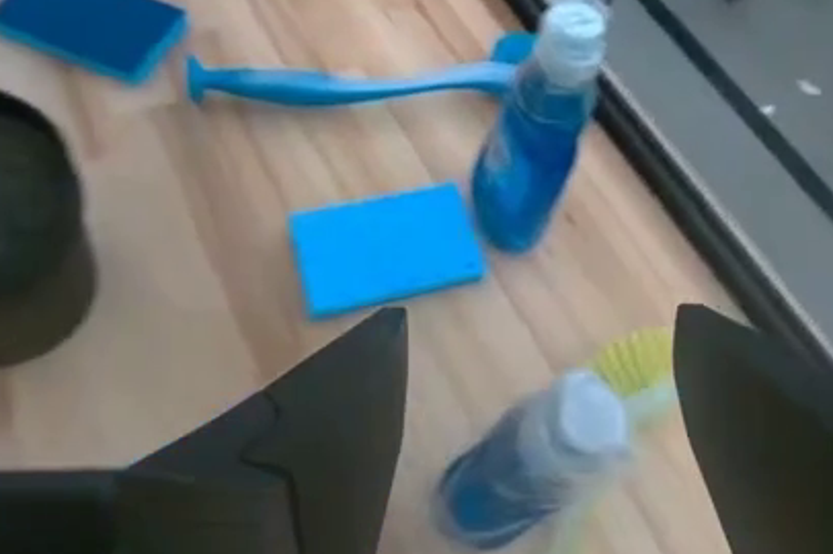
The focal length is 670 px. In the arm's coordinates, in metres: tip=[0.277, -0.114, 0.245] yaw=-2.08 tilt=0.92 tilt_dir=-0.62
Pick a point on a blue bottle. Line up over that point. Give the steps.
Blue bottle: at (532, 450)
Spot straight below the gripper: (429, 526)
Gap right in the picture ≈ 0.023 m
Gap up in the picture ≈ 0.007 m
Picture right, in the arm's axes = (cos(yaw), sin(yaw)) = (cos(-2.08), sin(-2.08)) = (-0.487, -0.873)
Picture up, in the arm's axes = (-sin(yaw), cos(yaw)) = (0.873, -0.487)
Move = gap right * picture right + gap up * picture up = 0.023 * (-0.487, -0.873) + 0.007 * (0.873, -0.487) = (-0.005, -0.023) m
Goal = tip + move = (0.277, -0.114) + (-0.005, -0.023) = (0.272, -0.137) m
Length of the move = sqrt((-0.005)^2 + (-0.023)^2) = 0.024 m
Lined up before the move (within 0.02 m)? 0.024 >= 0.02, so no
